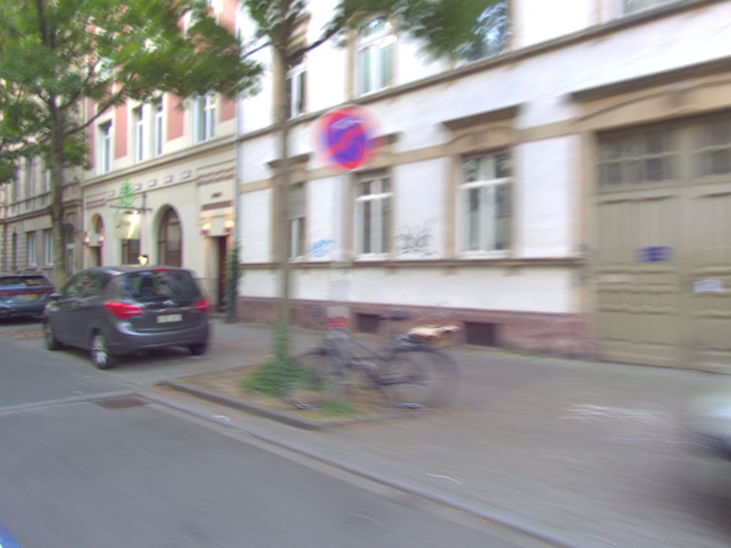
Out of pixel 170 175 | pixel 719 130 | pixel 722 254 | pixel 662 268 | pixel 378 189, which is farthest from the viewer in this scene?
pixel 170 175

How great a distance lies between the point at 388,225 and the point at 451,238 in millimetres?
2125

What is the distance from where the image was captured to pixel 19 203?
2868 centimetres

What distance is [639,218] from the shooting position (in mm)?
7276

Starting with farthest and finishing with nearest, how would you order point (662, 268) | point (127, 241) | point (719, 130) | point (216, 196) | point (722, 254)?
point (127, 241) → point (216, 196) → point (719, 130) → point (662, 268) → point (722, 254)

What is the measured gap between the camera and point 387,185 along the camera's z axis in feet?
36.9

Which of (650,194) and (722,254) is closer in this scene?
(722,254)

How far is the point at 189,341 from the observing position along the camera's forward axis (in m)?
8.48

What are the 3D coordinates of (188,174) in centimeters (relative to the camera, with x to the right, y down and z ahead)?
(-536, -295, 1598)

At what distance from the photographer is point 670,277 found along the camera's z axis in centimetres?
697

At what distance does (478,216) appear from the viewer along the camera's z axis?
31.1ft

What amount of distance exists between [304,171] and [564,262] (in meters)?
6.71

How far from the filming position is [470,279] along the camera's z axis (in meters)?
8.99

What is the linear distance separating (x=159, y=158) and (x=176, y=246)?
2.79m

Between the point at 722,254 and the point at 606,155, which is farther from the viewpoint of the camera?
the point at 606,155

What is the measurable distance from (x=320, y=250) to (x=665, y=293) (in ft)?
23.3

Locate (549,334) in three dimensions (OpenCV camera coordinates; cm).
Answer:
(288, 92, 793)

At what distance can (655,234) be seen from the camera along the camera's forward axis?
23.4 feet

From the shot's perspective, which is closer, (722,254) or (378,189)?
(722,254)

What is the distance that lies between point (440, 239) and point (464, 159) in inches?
58.5

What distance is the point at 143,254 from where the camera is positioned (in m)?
18.1

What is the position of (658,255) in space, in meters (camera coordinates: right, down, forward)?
(4.17, -0.25, 7.10)

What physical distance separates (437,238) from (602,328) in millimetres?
3246
